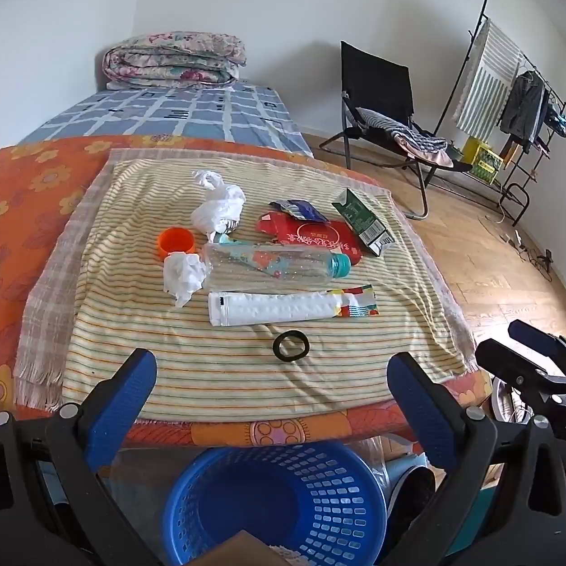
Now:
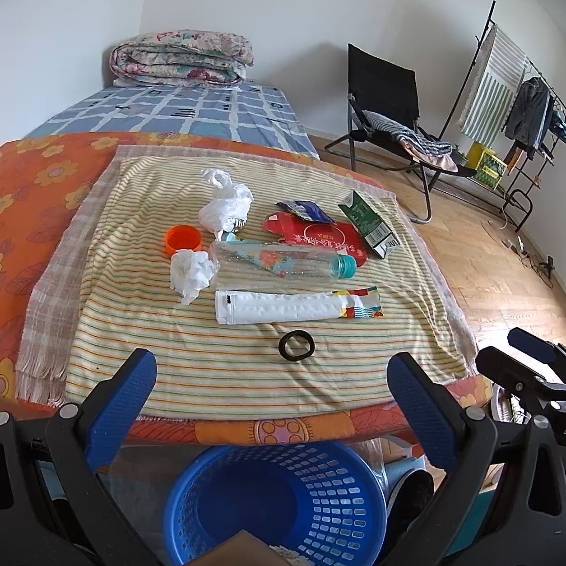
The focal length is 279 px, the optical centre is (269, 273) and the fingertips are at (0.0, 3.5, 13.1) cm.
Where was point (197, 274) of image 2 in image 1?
[189, 277]
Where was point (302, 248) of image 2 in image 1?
[295, 248]
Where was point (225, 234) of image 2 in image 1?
[218, 236]
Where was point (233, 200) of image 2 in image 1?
[225, 201]
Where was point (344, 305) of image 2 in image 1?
[338, 304]
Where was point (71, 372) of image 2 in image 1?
[67, 377]
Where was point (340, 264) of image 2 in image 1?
[335, 263]
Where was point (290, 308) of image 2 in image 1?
[284, 308]
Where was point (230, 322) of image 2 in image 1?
[224, 324]
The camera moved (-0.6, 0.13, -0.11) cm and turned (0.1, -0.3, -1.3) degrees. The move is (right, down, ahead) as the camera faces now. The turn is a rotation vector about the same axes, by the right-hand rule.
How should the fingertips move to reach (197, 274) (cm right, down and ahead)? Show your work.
In image 1: (189, 277)
Lens distortion: small
With the camera's turn undone = (189, 277) rotated by (-0.1, 0.3, 1.3) degrees = (191, 276)
Parallax in x = 191 - 197 = -6 px, too small to triangulate
Estimated depth ≈ 25.3 cm
Right of the camera ≈ -6.7 cm
Down from the camera ≈ 0.1 cm
Offset = (right, down, depth) - fingertips = (-6.7, 0.1, 25.3) - (0.0, 3.5, 13.1) = (-6.7, -3.4, 12.2) cm
Would the fingertips close on that exact spot? no
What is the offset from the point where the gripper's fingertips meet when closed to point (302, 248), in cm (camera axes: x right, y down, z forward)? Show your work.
In image 1: (295, 248)
Lens distortion: small
With the camera's turn undone = (295, 248) rotated by (-0.1, 0.3, 1.3) degrees = (297, 249)
Parallax in x = 297 - 302 = -5 px, too small to triangulate
Estimated depth ≈ 36.7 cm
Right of the camera = (x - centre x) × depth / focal length = (302 - 269) × 36.7 / 279 = 4.3 cm
Down from the camera = (y - centre y) × depth / focal length = (248 - 273) × 36.7 / 279 = -3.3 cm
Offset = (right, down, depth) - fingertips = (4.3, -3.3, 36.7) - (0.0, 3.5, 13.1) = (4.3, -6.8, 23.6) cm
Would the fingertips close on that exact spot? no
